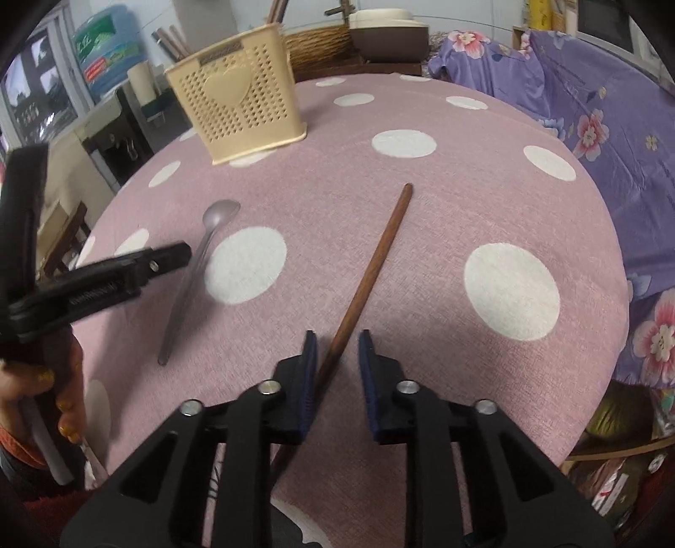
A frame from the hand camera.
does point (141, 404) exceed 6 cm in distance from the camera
yep
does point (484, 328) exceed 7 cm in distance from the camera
yep
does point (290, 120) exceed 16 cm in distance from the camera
yep
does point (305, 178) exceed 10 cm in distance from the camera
yep
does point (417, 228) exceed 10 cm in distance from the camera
yep
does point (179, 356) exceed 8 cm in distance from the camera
yep
